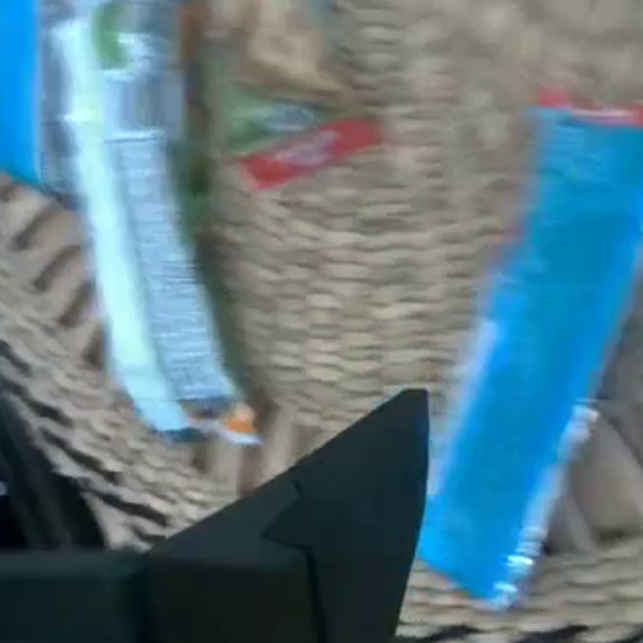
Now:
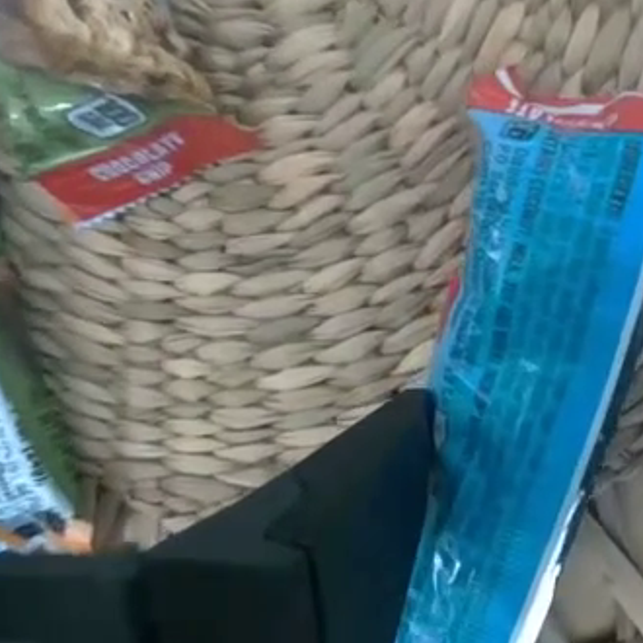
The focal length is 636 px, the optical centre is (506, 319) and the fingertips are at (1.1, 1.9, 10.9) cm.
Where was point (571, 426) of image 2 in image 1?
[585, 356]
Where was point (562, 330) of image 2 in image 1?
[582, 280]
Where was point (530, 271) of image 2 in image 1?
[566, 230]
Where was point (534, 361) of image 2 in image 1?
[559, 308]
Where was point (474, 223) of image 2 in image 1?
[531, 197]
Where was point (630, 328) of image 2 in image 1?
[633, 280]
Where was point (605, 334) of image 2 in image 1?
[613, 283]
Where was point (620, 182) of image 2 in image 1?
[633, 166]
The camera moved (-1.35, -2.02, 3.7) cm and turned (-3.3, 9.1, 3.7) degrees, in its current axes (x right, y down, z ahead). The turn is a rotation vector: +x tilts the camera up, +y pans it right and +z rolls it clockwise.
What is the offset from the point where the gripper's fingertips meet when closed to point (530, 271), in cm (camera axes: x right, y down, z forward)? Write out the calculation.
Same point in image 1: (566, 230)
Lens distortion: small
Corrected for the turn = (566, 230) rotated by (3.3, -9.1, -3.7) degrees = (458, 192)
Disparity in y = 192 - 271 = -79 px
Pixels from centre = 192 - 319 = -127 px
Depth = (focal length * move down - pixels from centre * move ahead) / disparity = (636 * (-2.02) - (-127) * 3.7) / (-79) = (-1284.72 - (-469.9)) / (-79) = -814.82 / (-79) = 10.3 cm
Right of the camera = (x - centre x) * depth / focal length = (530 - 506) * 10.3 / 636 = 0.4 cm
Down from the camera = (y - centre y) * depth / focal length = (271 - 319) * 10.3 / 636 = -0.8 cm
Offset = (right, down, depth) - fingertips = (0.4, -0.8, 10.3) - (1.1, 1.9, 10.9) = (-0.7, -2.7, -0.6) cm
Between the fingers? no
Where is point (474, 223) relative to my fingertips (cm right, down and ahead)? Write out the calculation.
Same point in image 1: (531, 197)
Lens distortion: small
Corrected for the turn = (531, 197) rotated by (3.3, -9.1, -3.7) degrees = (420, 159)
Disparity in y = 159 - 223 = -64 px
Pixels from centre = 159 - 319 = -160 px
Depth = (focal length * move down - pixels from centre * move ahead) / disparity = (636 * (-2.02) - (-160) * 3.7) / (-64) = (-1284.72 - (-592)) / (-64) = -692.72 / (-64) = 10.8 cm
Right of the camera = (x - centre x) * depth / focal length = (474 - 506) * 10.8 / 636 = -0.5 cm
Down from the camera = (y - centre y) * depth / focal length = (223 - 319) * 10.8 / 636 = -1.6 cm
Offset = (right, down, depth) - fingertips = (-0.5, -1.6, 10.8) - (1.1, 1.9, 10.9) = (-1.6, -3.5, -0.1) cm
Between the fingers? no
